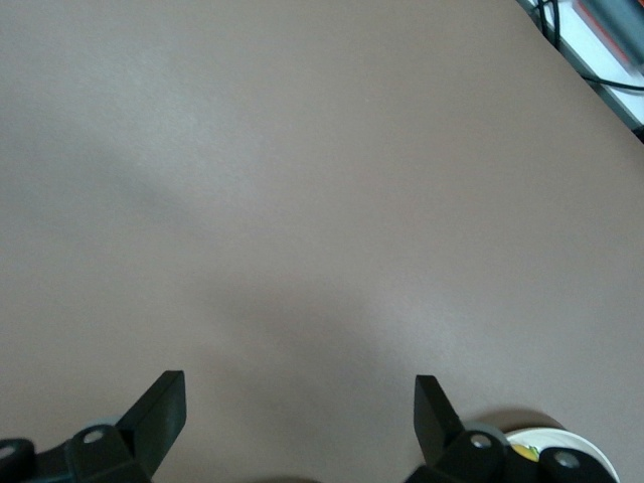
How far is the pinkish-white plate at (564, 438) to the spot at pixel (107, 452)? 41.5 cm
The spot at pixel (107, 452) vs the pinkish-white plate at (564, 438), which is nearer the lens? The spot at pixel (107, 452)
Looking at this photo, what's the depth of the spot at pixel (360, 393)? 35.5 cm
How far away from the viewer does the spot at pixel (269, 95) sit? 32.8 cm
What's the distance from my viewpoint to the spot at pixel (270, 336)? 33.8 cm
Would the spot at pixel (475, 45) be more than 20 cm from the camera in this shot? Yep
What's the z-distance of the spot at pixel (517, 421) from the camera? 38.5 cm
